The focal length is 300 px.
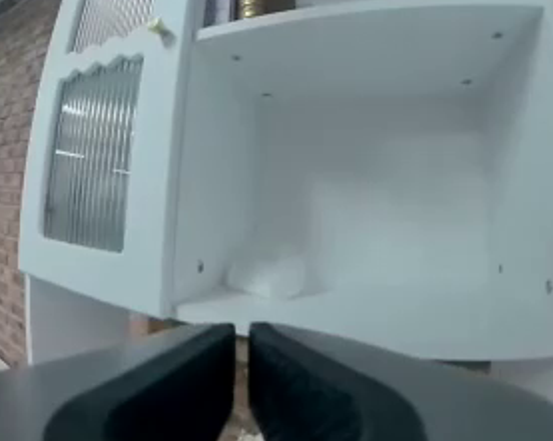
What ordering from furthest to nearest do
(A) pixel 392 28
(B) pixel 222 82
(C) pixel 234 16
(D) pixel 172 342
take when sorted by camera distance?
(B) pixel 222 82, (C) pixel 234 16, (A) pixel 392 28, (D) pixel 172 342

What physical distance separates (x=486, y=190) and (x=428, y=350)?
309mm

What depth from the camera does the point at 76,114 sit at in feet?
1.142

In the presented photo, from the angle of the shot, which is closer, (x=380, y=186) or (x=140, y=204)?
(x=140, y=204)

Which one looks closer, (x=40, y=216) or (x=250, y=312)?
(x=250, y=312)

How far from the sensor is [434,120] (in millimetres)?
446

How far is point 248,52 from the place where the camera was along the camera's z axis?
1.099ft

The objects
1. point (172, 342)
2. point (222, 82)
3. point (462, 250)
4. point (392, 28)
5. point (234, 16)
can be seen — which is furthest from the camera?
point (462, 250)

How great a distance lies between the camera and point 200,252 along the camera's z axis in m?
0.355

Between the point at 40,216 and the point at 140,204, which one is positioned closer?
the point at 140,204

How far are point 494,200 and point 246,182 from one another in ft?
1.238

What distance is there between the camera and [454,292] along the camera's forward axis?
442 millimetres

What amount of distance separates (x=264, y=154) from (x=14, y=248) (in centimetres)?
100.6

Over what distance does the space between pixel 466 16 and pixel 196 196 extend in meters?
0.350

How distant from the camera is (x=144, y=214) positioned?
0.298m

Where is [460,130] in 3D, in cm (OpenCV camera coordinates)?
(29.5, -13.3, 43.6)

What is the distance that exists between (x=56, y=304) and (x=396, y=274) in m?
0.561

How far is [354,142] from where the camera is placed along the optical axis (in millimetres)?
483

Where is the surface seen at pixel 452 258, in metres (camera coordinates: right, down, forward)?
(0.269, 0.063, 0.443)

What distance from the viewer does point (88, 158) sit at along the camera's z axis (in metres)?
0.338

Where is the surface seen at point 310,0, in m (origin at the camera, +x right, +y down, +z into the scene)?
(0.078, -0.422, 0.496)

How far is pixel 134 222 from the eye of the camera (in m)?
0.303

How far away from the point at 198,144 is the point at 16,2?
1783 millimetres
